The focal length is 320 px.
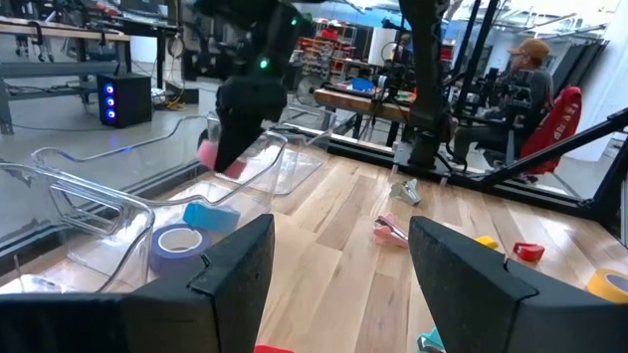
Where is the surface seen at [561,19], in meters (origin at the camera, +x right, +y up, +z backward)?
(2.918, 1.851, -3.762)

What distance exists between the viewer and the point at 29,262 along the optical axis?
31.2cm

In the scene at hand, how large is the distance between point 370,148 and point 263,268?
0.753 metres

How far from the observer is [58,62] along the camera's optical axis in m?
3.166

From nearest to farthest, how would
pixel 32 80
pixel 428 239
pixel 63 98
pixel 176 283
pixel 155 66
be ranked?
pixel 176 283 < pixel 428 239 < pixel 32 80 < pixel 63 98 < pixel 155 66

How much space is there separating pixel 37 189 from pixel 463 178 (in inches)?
28.67

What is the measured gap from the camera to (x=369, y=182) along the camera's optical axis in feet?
2.139

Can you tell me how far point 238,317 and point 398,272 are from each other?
35.3 cm

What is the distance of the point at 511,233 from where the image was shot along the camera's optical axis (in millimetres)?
546

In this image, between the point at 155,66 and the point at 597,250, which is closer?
the point at 597,250

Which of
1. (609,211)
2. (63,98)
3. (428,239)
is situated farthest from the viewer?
(63,98)

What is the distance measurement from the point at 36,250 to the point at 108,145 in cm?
303.4

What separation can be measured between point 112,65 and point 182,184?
3.846 meters

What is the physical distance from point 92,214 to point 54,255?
5.8 cm

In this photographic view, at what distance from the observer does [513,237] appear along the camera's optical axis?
531mm

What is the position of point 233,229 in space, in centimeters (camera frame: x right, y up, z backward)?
(-9.6, -6.3, -38.6)

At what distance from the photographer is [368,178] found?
67.5cm

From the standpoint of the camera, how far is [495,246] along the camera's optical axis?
0.452 meters

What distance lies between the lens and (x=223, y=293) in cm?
6.2

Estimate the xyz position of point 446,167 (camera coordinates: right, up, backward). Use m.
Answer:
(0.311, 0.021, -0.754)

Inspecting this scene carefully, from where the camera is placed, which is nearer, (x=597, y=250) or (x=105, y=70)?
(x=597, y=250)

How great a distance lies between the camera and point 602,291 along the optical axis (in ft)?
1.320
